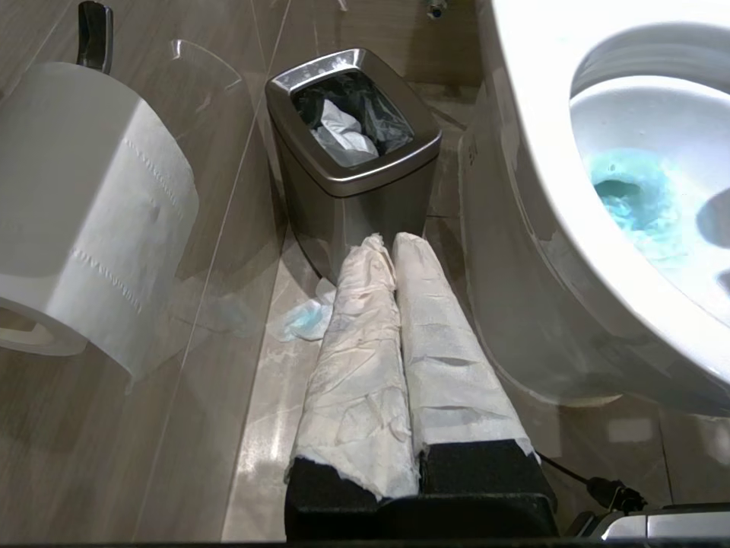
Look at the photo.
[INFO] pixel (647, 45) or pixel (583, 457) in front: pixel (647, 45)
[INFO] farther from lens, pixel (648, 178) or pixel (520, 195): pixel (648, 178)
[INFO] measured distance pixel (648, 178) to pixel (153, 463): 68.4 centimeters
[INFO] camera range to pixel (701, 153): 62.3 centimeters
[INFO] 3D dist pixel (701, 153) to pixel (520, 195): 31.8 centimeters
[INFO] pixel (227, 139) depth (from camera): 58.1 centimeters
